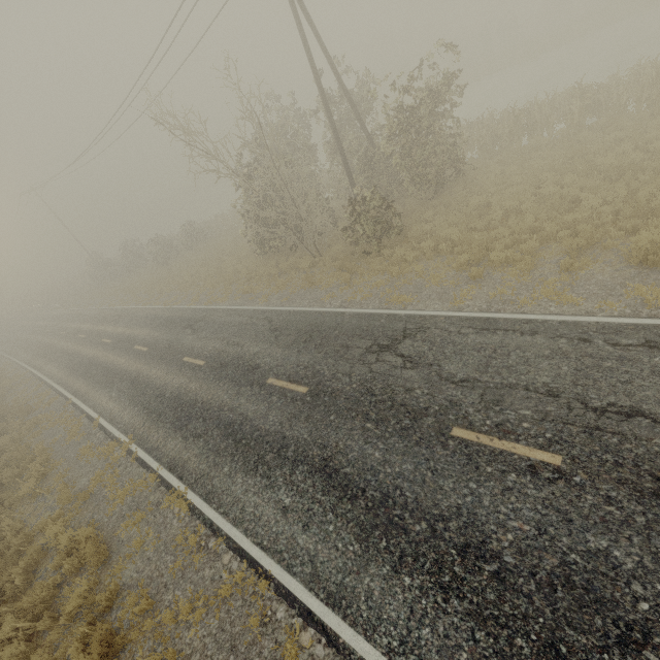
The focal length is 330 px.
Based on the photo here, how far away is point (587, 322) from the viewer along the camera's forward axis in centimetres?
716

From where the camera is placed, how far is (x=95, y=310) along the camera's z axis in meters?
30.6

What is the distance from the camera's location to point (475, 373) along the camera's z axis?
7.24 meters

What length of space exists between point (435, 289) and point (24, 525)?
15.2m

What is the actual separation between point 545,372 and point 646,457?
2.05 m

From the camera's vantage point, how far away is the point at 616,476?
4.80 m

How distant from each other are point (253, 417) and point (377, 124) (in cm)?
1642

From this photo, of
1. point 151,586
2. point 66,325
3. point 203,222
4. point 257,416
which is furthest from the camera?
point 203,222

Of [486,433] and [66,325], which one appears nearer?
[486,433]

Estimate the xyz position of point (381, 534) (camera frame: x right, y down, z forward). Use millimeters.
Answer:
(867, 3477, 5605)

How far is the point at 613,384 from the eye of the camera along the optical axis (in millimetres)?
5852

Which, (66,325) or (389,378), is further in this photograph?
(66,325)

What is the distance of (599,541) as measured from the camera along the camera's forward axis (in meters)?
4.36

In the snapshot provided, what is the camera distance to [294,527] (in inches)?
252

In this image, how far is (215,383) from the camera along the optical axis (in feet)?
38.0

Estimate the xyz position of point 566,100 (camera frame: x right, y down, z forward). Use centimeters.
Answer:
(1215, -1178, 1694)

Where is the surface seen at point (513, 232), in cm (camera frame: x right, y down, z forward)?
(630, -335, 1135)

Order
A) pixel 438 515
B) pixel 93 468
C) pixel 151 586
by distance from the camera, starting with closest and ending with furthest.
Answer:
pixel 438 515
pixel 151 586
pixel 93 468

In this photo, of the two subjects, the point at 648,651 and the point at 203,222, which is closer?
the point at 648,651

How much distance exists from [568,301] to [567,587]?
20.3 feet

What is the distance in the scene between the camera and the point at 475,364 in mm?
7449

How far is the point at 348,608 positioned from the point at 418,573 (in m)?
1.21
